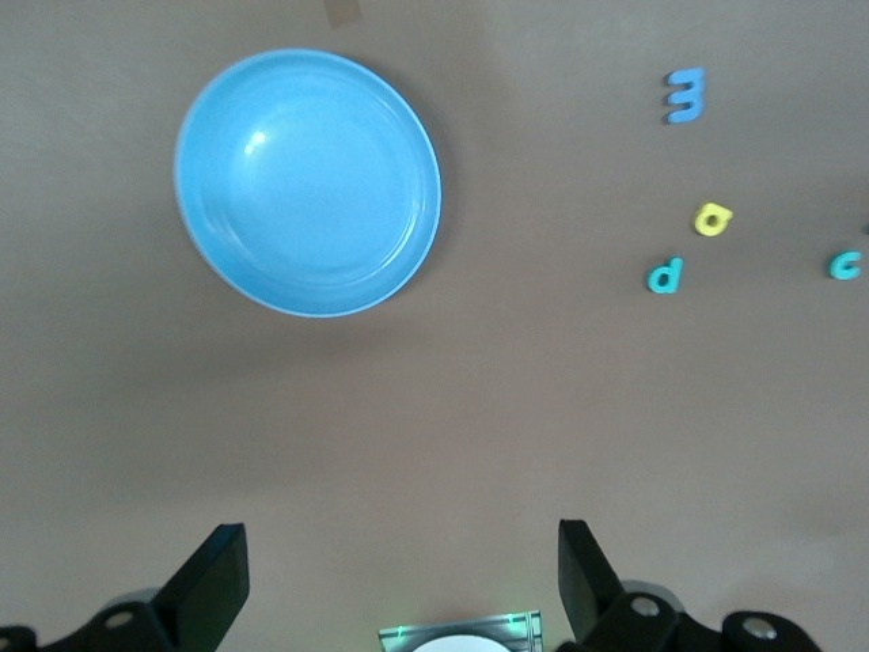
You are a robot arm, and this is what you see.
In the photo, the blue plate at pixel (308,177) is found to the left of the gripper.
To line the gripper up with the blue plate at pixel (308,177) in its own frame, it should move 0.092 meters to the left and 0.161 meters up.
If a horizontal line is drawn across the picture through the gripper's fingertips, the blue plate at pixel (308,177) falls above it.
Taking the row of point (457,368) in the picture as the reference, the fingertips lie below it.
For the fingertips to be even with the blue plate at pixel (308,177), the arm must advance 0.261 meters.
